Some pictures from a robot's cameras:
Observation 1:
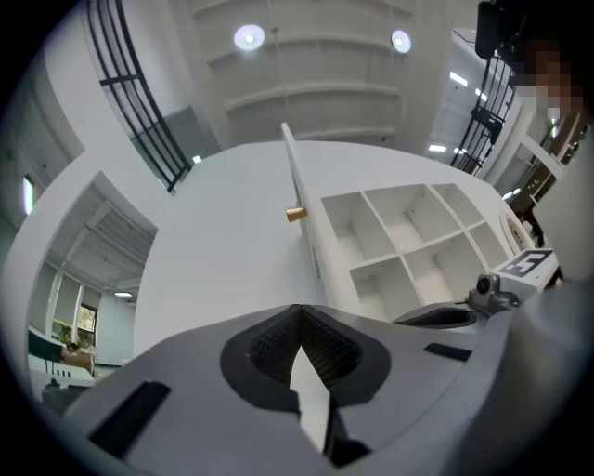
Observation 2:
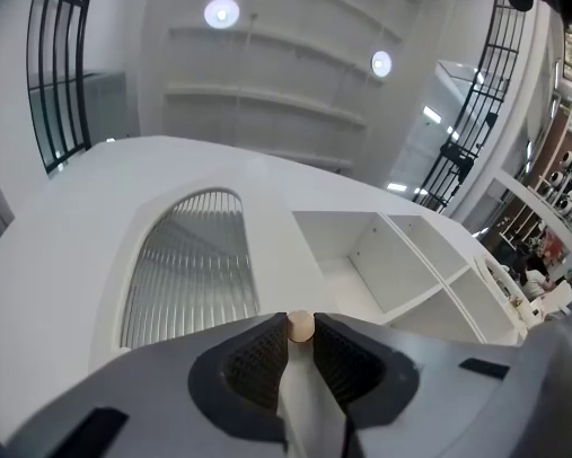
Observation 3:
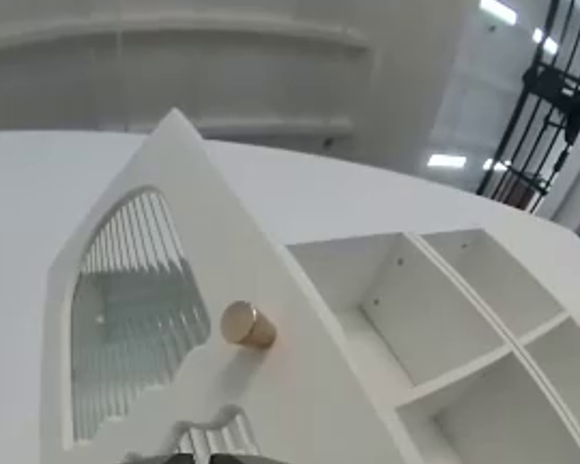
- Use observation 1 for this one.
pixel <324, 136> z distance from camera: 382.4 cm
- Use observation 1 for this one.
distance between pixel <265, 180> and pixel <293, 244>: 66.6 cm
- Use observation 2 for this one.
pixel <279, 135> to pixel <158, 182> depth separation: 320.3 cm
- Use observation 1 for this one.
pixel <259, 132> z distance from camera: 340.5 cm
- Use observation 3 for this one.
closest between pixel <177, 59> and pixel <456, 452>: pixel <456, 452>
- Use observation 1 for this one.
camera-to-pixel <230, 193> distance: 107.6 cm
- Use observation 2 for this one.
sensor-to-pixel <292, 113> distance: 371.0 cm
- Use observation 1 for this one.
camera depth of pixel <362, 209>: 58.4 cm
